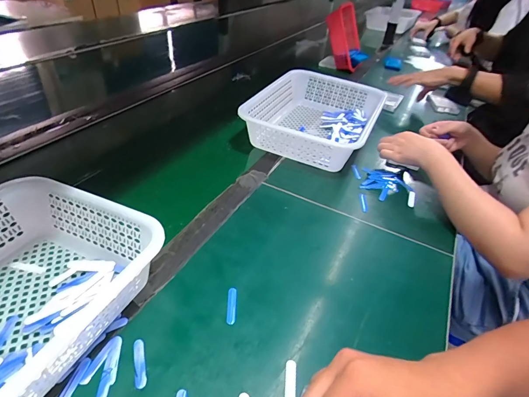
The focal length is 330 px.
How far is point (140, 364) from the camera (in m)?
0.352
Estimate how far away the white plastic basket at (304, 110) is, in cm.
80.5
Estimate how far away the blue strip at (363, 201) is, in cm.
61.4
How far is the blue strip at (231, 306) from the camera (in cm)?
42.1
